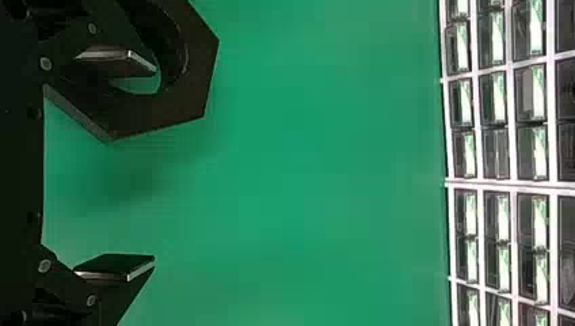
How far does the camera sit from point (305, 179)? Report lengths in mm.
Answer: It's roughly 327 mm from the lens.
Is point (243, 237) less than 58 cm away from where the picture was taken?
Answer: yes
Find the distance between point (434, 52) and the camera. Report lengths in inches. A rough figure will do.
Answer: I'd say 18 in.
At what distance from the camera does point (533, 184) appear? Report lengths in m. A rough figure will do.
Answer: About 0.39 m from the camera.
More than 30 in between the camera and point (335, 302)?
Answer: no
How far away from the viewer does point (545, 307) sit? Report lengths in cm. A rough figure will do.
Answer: Close to 39 cm.
